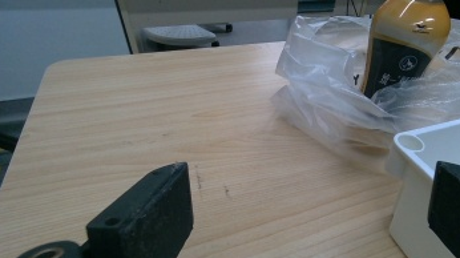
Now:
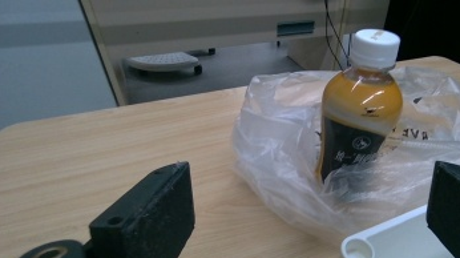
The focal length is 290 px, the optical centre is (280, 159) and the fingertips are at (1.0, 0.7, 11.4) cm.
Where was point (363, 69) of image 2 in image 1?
out of view
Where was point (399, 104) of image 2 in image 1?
[447, 29]
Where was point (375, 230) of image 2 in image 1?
[424, 130]
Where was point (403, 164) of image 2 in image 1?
[447, 82]
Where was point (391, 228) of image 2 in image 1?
[439, 130]
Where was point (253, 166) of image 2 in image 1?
[304, 83]
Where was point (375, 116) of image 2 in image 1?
[425, 33]
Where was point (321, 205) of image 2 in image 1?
[372, 108]
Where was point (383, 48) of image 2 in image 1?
out of view
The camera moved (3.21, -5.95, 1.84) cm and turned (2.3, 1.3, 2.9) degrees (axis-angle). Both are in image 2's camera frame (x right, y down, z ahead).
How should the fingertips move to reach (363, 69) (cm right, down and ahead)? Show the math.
Match in image 1: out of view, so can't triangulate
Depth: about 19.2 cm
Right of the camera = (x - centre x) * depth / focal length = (363 - 280) * 19.2 / 290 = 5.5 cm
Down from the camera = (y - centre y) * depth / focal length = (69 - 159) * 19.2 / 290 = -6.0 cm
From the fingertips = (right, down, depth) - fingertips = (5.5, -6.0, 19.2) - (1.0, 0.7, 11.4) = (4.5, -6.7, 7.8) cm
If I closed now, would that point be between the fingertips? no
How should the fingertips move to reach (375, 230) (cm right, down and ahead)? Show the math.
Match in image 1: (424, 130)
Lens distortion: small
Without the rotation = (424, 130) rotated by (-2.3, -1.3, -2.9) degrees = (414, 135)
Disparity in y = 135 - 230 = -95 px
Pixels from centre = 135 - 159 = -24 px
Depth = (focal length * move down - pixels from centre * move ahead) / disparity = (290 * (-5.95) - (-24) * 1.84) / (-95) = (-1725.5 - (-44.16)) / (-95) = -1681.34 / (-95) = 17.7 cm
Right of the camera = (x - centre x) * depth / focal length = (375 - 280) * 17.7 / 290 = 5.8 cm
Down from the camera = (y - centre y) * depth / focal length = (230 - 159) * 17.7 / 290 = 4.3 cm
From the fingertips = (right, down, depth) - fingertips = (5.8, 4.3, 17.7) - (1.0, 0.7, 11.4) = (4.8, 3.6, 6.3) cm
If I closed now, would that point be between the fingertips? no
